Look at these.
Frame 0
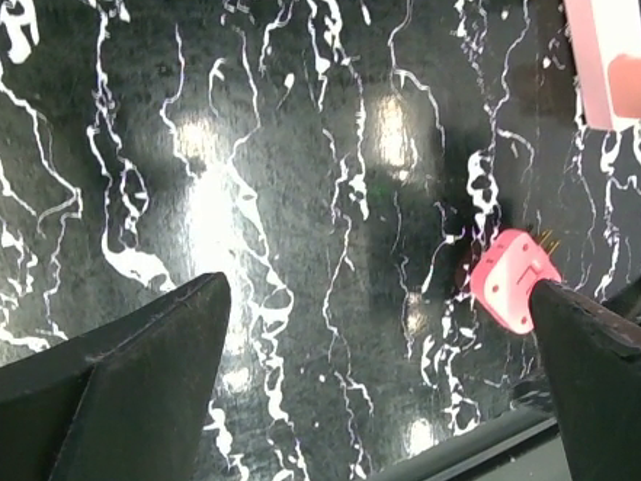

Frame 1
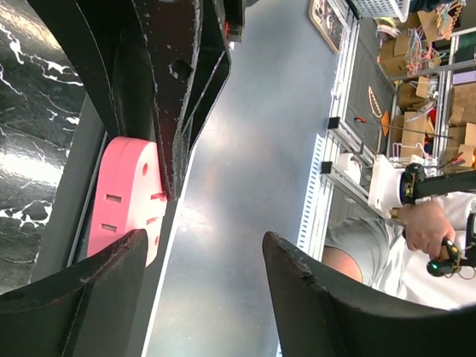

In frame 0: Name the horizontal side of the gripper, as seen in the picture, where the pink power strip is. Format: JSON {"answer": "right"}
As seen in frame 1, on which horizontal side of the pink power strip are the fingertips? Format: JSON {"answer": "right"}
